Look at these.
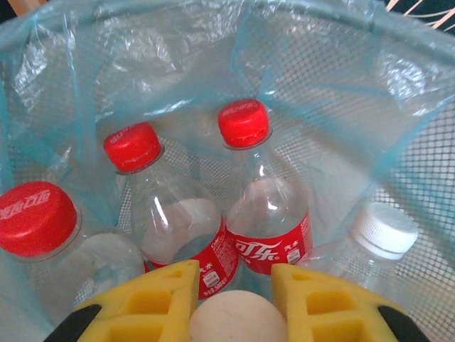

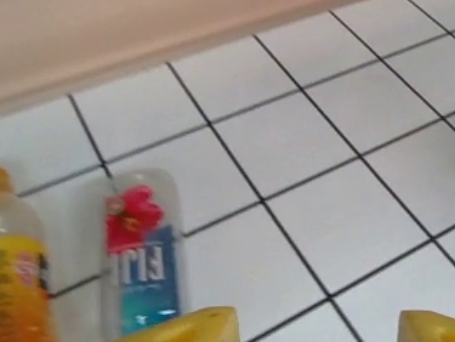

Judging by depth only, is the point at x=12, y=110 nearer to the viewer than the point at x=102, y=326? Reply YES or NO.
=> NO.
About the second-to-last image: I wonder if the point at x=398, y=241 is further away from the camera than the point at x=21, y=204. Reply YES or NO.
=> YES.
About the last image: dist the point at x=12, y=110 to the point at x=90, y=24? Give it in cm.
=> 11 centimeters or so.
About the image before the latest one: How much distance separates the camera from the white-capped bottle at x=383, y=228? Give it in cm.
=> Somewhere near 14 centimeters.
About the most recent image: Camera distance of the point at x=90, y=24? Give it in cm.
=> It's 57 centimeters away.
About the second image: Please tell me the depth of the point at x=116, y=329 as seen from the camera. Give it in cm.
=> Maybe 37 centimeters.
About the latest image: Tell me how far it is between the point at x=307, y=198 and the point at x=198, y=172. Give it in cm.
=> Roughly 10 centimeters in a straight line.
